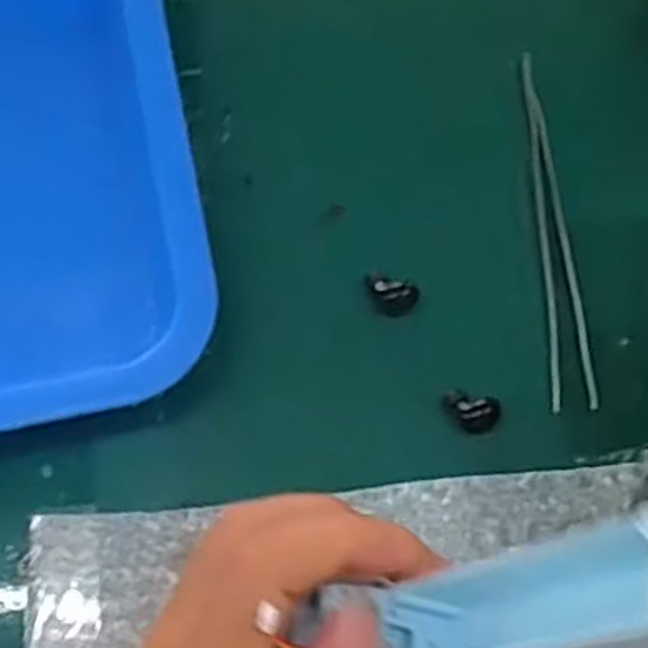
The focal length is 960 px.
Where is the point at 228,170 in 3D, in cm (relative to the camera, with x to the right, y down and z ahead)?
(-3.7, -6.0, 38.2)

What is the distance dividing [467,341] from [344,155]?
93 mm

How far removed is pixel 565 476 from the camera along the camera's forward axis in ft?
1.123

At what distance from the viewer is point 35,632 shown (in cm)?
32.8

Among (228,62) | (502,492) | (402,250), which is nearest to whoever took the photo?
(502,492)

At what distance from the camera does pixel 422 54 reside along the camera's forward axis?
414 millimetres

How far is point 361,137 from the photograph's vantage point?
396 mm

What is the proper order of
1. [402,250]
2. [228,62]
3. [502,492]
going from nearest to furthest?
1. [502,492]
2. [402,250]
3. [228,62]

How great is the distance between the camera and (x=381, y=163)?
1.276 ft

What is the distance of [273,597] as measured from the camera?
0.231 m

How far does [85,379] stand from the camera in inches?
13.03

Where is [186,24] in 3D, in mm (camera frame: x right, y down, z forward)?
(-56, -123, 407)

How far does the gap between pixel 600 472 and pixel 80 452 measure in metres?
0.187

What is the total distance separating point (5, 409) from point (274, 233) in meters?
0.117

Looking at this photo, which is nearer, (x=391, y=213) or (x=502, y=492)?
(x=502, y=492)

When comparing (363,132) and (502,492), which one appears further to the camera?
(363,132)

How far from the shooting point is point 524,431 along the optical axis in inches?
13.71

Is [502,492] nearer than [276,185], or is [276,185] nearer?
[502,492]

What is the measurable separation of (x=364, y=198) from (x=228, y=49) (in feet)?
0.294

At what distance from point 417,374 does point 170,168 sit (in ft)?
0.381

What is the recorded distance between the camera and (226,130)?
15.38 inches

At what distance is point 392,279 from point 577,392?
80 mm

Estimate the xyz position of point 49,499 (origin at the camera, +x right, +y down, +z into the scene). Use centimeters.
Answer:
(-9.9, 6.3, 34.9)
